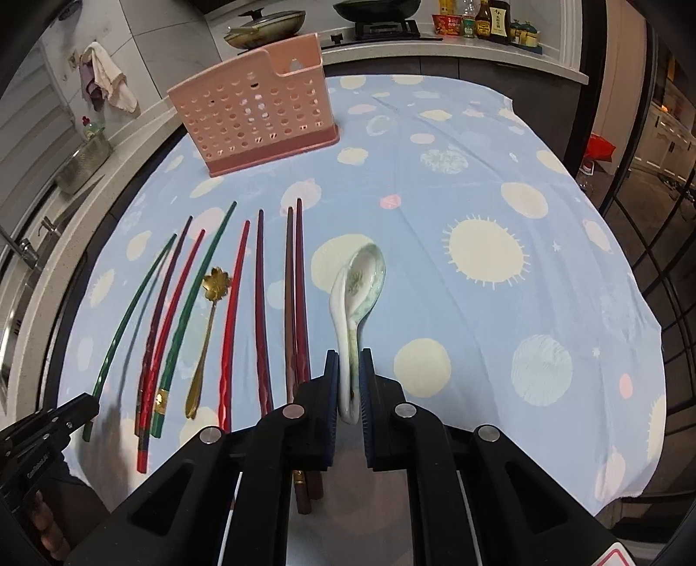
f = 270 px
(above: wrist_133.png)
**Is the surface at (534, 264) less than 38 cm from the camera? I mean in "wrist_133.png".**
yes

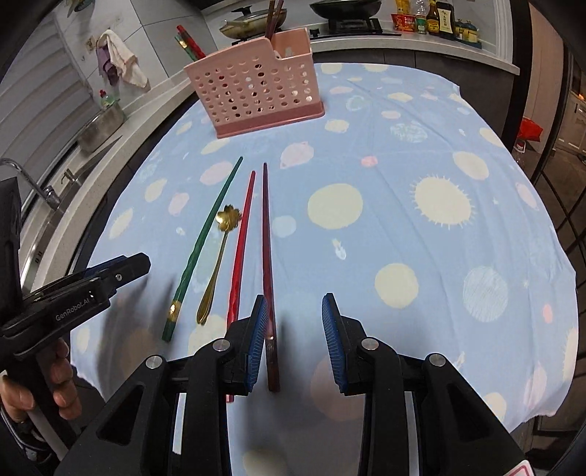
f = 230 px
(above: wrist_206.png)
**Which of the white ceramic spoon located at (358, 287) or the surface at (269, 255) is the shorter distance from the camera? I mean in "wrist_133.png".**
the white ceramic spoon located at (358, 287)

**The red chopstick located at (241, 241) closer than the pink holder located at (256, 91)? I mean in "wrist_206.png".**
yes

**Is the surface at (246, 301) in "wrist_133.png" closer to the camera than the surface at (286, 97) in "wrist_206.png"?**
yes

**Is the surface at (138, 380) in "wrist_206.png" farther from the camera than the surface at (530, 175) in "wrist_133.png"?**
no

